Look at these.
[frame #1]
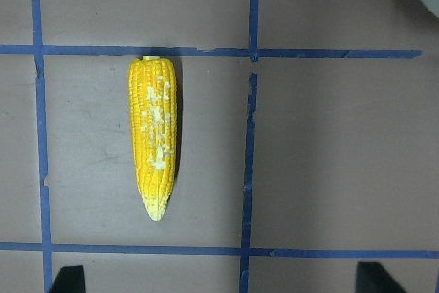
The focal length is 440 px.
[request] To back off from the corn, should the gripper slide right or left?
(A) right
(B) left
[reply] (A)
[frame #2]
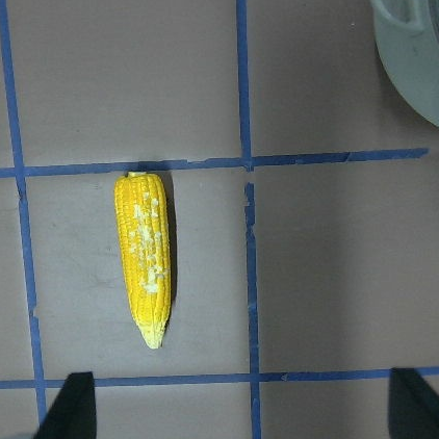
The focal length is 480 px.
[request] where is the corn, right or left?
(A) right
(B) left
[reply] (B)
